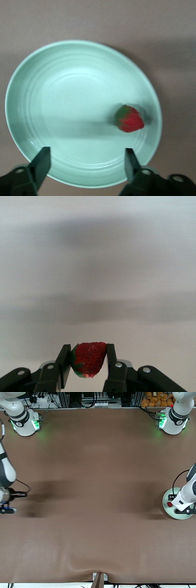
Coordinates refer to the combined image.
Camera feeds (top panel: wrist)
Report the depth value at the plate at (x=31, y=98).
21.4 centimeters
When you look at this picture and think about how far things are from the camera, which would you say is nearer, point (x=3, y=52) or point (x=175, y=38)?
Point (x=175, y=38)
Quick sanity check: point (x=41, y=44) more than 40 centimeters out from the camera?
No
Guess how far point (x=78, y=8) is from the lens.
18.1 centimeters
How far does the camera sit from point (x=174, y=64)?
18.2 centimeters
distance camera point (x=112, y=100)
20.0 centimeters
How far back from the lens is point (x=116, y=41)?
18.4 centimeters
